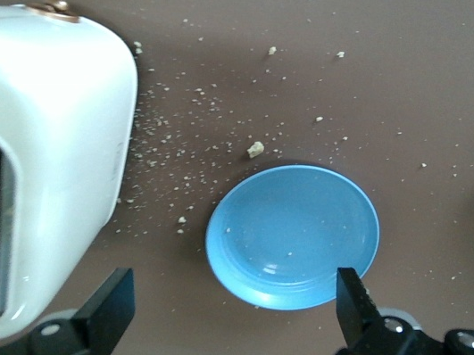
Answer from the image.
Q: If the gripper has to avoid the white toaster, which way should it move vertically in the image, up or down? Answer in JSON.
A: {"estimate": "down"}
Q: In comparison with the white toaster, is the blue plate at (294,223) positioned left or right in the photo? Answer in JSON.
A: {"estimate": "right"}
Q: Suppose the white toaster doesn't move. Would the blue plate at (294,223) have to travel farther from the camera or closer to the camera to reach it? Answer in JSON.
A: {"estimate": "closer"}
